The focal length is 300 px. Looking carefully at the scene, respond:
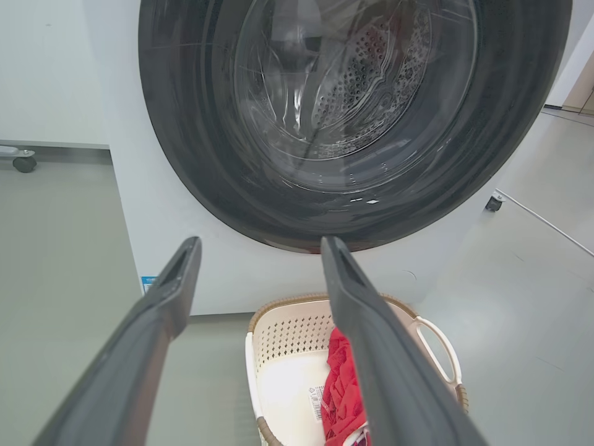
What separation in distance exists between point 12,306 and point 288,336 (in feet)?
1.755

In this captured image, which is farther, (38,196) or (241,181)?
(38,196)

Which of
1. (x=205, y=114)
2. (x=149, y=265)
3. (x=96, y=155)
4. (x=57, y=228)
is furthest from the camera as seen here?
(x=96, y=155)

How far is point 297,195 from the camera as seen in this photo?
456mm

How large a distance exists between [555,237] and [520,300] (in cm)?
46.6

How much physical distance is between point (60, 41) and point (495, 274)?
1418 mm

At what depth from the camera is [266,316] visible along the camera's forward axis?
0.504 m

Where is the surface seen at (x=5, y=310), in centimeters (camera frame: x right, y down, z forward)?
(-55.4, 16.5, 48.9)

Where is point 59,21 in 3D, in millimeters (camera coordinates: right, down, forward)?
(-624, -537, 722)

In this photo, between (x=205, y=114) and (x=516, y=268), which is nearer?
(x=205, y=114)

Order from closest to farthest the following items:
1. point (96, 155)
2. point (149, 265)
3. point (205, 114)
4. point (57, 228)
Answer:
point (205, 114), point (149, 265), point (57, 228), point (96, 155)

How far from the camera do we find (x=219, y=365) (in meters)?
0.524

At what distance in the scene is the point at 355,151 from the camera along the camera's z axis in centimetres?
48.1

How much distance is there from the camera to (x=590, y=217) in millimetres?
1342

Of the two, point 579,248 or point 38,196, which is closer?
point 38,196

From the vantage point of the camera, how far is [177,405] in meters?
0.454

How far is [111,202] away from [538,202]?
158.9cm

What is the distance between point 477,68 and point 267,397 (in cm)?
56.8

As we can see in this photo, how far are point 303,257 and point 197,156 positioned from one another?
260mm

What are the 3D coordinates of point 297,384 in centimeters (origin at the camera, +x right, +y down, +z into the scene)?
(0.2, 28.2, 51.6)

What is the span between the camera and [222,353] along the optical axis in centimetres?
54.4

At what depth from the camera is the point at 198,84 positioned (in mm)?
337

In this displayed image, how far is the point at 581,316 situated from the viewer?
34.65 inches
